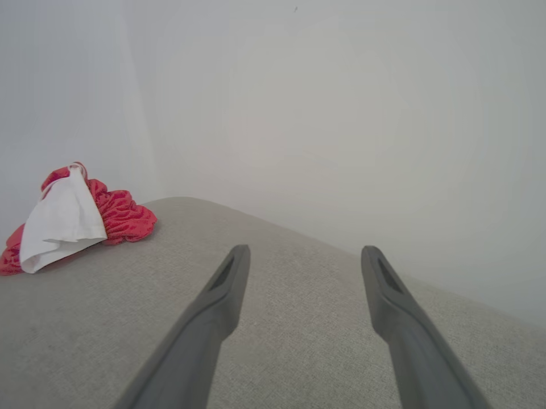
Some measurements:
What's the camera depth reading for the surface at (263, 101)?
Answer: Estimated at 22.5 in.
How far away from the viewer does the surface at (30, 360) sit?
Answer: That's 10.2 in.
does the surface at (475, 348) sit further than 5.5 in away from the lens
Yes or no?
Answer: Yes.
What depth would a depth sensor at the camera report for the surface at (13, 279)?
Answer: Roughly 14.5 in.
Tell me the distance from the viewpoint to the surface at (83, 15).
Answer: Close to 28.6 in.
